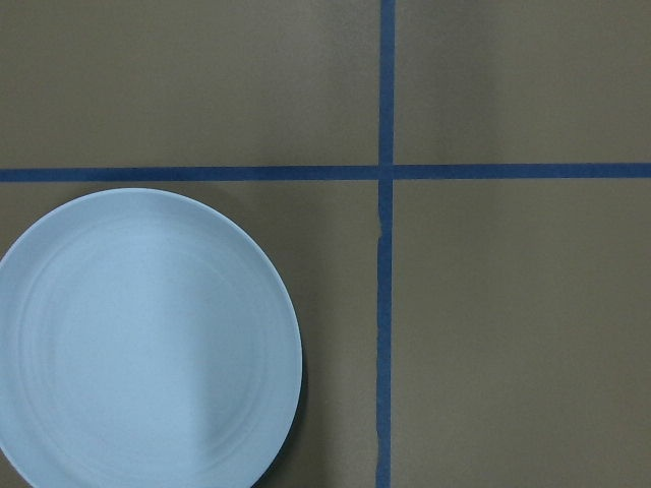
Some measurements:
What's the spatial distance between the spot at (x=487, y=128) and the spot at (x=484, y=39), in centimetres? 6.1 cm
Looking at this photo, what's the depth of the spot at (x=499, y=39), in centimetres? 31.9 cm
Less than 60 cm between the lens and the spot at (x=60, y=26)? yes
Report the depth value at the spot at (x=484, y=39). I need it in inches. 12.6 in
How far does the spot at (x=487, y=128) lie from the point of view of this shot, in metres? 0.320 m
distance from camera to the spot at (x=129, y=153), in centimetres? 34.2 cm
